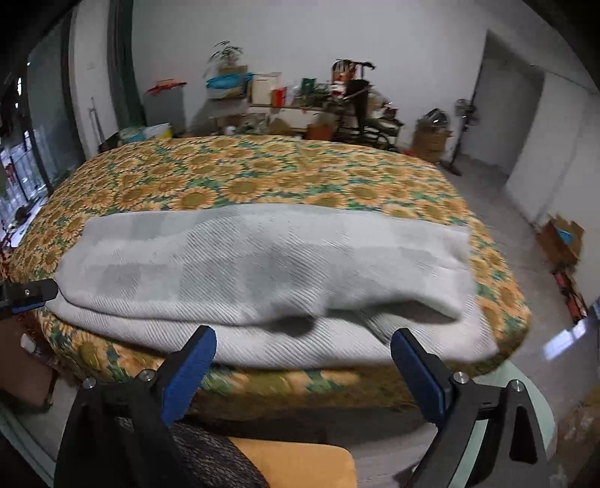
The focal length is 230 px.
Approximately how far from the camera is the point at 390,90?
176.8cm

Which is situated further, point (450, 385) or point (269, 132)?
point (269, 132)

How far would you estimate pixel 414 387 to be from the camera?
0.078 metres

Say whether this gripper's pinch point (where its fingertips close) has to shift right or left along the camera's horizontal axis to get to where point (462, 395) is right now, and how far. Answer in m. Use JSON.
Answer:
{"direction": "right", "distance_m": 0.054}

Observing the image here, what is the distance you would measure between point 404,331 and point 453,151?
2.939 metres

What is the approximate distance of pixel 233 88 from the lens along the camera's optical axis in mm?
1590

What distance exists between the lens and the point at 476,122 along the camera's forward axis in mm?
1803

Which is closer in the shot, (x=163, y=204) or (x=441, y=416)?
(x=441, y=416)

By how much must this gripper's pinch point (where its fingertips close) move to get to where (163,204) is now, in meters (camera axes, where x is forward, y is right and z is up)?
(0.137, -0.187, 0.113)

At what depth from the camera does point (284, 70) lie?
5.535 feet

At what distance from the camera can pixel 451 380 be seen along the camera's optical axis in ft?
0.210

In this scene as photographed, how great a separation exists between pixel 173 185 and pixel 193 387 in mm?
313

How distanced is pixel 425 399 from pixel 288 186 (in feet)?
0.965

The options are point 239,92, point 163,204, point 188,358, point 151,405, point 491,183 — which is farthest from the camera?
point 491,183

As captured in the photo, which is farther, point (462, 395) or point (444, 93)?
point (444, 93)

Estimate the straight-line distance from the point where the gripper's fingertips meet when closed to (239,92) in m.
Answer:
2.234

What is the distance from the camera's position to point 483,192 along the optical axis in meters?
1.872

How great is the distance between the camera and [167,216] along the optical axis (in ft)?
0.752

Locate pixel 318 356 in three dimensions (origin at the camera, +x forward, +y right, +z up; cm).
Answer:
(16.1, 1.2, -7.0)

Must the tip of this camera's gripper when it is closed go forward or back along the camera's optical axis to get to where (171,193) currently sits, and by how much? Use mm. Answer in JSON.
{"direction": "forward", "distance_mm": 153}

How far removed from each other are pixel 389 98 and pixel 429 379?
2.630 meters

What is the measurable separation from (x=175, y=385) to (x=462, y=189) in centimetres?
251.3

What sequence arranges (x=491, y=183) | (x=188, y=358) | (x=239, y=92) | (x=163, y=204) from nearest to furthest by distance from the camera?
(x=188, y=358) < (x=163, y=204) < (x=239, y=92) < (x=491, y=183)

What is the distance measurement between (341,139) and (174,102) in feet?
6.502

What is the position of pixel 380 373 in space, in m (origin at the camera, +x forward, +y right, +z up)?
(0.175, 0.068, -0.096)

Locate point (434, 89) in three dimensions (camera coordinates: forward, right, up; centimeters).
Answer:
(166.4, 143.8, 186.7)

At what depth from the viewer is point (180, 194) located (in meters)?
0.281
